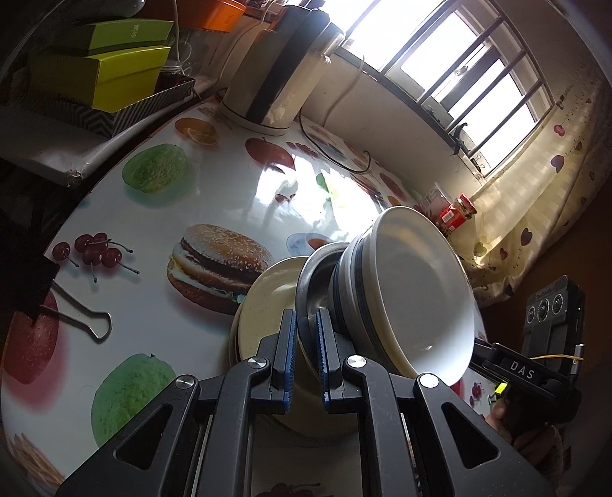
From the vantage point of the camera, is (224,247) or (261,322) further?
(224,247)

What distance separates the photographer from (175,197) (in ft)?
0.661

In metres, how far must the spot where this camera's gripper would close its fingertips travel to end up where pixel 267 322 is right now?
0.033

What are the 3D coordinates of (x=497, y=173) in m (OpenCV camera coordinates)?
(0.643, -0.278, 0.552)

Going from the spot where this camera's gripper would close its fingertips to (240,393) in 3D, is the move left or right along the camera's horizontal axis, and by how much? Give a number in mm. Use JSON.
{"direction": "left", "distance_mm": 19}

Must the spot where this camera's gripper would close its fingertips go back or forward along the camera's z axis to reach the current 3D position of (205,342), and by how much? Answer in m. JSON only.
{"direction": "forward", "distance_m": 0.020}

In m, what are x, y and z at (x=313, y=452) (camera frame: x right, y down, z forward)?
(0.007, 0.153, 0.137)

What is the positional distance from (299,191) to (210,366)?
250 millimetres

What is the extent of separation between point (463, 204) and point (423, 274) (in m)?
0.479

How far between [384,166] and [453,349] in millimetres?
654

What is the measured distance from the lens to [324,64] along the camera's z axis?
29.7 centimetres

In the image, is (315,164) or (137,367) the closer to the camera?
(137,367)

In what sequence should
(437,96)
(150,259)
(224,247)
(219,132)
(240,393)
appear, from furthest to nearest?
(437,96), (219,132), (224,247), (150,259), (240,393)

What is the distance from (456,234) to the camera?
2.245 feet

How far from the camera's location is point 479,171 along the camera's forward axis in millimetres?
662

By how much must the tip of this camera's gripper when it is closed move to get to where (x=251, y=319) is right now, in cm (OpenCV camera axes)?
(-3.4, 0.5, 1.4)

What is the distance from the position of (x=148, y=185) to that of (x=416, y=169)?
29.08 inches

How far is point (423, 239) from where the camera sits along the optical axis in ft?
0.506

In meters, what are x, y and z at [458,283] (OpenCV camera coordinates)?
(0.118, 0.020, 0.151)

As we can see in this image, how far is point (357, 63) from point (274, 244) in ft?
1.791

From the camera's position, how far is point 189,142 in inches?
10.04

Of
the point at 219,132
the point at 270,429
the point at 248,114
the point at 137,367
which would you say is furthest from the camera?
the point at 248,114

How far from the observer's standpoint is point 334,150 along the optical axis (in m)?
0.498

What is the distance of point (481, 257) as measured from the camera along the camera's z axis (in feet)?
2.053

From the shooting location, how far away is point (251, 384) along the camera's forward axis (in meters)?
0.069

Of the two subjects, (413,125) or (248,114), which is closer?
(248,114)

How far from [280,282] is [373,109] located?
59.4 cm
